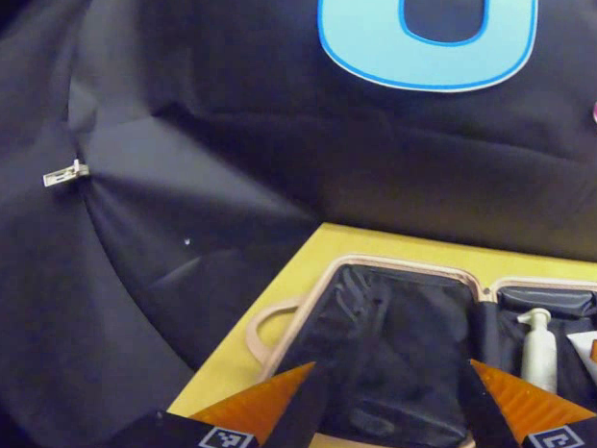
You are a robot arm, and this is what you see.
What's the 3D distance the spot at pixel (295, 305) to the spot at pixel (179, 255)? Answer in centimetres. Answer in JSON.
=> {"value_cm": 32.7}
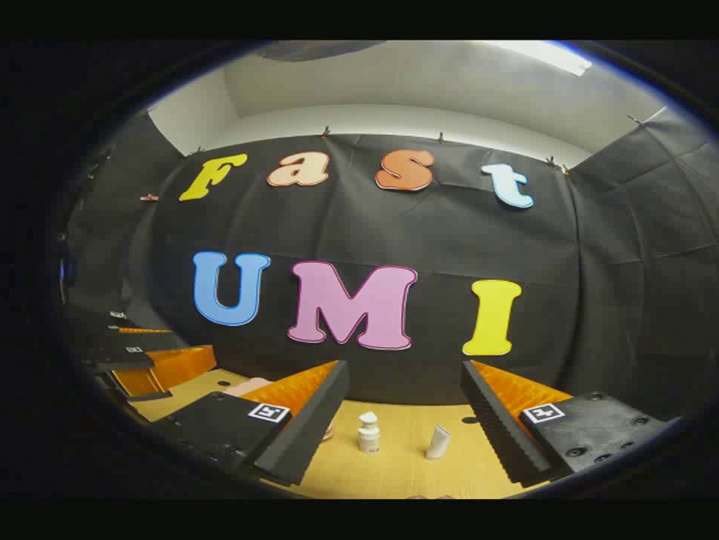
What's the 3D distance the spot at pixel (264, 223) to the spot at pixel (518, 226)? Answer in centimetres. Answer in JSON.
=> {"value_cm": 91.8}
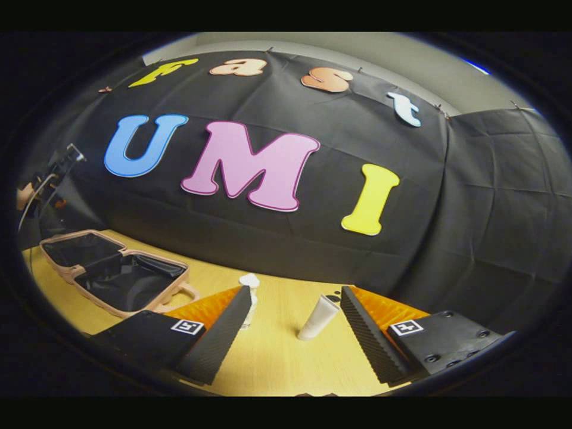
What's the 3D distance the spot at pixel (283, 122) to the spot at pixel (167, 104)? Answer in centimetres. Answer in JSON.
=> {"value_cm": 45.0}
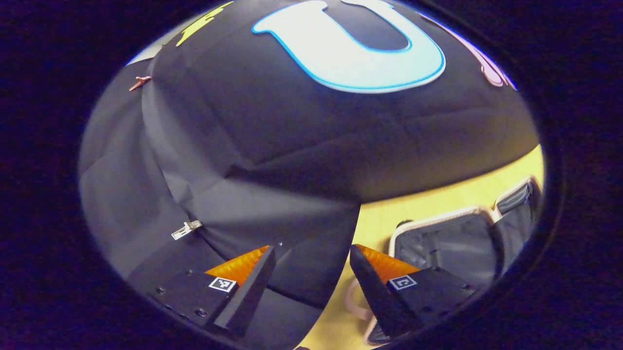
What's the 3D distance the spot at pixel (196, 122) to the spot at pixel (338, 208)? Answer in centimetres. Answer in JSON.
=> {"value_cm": 49.3}
